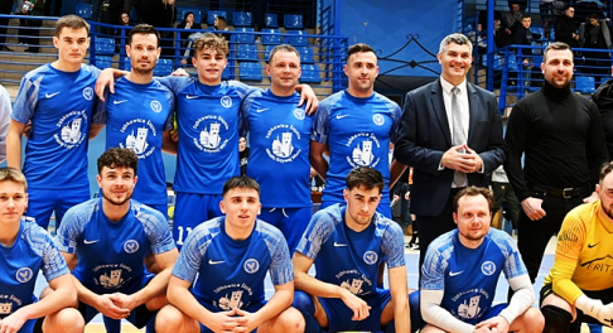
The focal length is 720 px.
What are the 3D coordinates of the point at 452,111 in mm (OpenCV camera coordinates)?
(947, -356, 4625)

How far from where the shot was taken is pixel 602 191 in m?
4.07

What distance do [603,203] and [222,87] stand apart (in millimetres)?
2522

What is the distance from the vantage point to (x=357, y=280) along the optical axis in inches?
163

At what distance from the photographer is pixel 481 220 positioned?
152 inches

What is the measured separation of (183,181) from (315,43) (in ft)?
34.5

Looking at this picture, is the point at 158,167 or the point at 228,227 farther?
the point at 158,167

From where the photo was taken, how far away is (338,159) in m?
4.62

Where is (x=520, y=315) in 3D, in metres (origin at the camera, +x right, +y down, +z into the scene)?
(1.15, 0.81, 3.82)

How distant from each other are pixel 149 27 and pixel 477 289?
8.57 feet

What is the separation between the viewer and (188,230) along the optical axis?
474cm

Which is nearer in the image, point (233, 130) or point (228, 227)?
point (228, 227)

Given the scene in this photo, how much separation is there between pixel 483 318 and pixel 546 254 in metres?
7.06

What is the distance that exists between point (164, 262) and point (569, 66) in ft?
9.30

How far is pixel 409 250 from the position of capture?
1087 centimetres

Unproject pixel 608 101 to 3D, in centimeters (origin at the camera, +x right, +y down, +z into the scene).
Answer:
(210, -45, 489)

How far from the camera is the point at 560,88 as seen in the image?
4652mm

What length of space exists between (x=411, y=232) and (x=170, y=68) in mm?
5046

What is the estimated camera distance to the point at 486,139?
4.62 meters

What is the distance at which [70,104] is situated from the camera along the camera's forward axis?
4553mm

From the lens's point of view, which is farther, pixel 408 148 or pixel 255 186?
pixel 408 148
